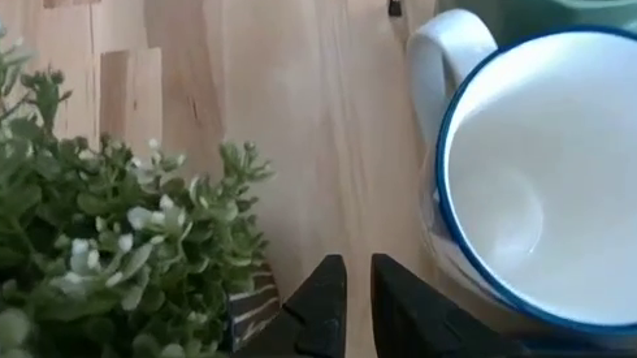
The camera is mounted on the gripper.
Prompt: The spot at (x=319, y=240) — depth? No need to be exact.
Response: approx. 10 inches

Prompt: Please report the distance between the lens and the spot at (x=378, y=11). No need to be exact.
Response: approx. 12 inches

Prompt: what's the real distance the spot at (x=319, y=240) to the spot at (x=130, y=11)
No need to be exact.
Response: approx. 8 inches

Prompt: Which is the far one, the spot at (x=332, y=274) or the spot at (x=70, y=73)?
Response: the spot at (x=70, y=73)

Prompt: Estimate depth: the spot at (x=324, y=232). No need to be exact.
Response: approx. 10 inches

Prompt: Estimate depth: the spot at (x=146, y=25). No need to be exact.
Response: approx. 12 inches

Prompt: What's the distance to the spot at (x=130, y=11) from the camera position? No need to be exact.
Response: approx. 12 inches

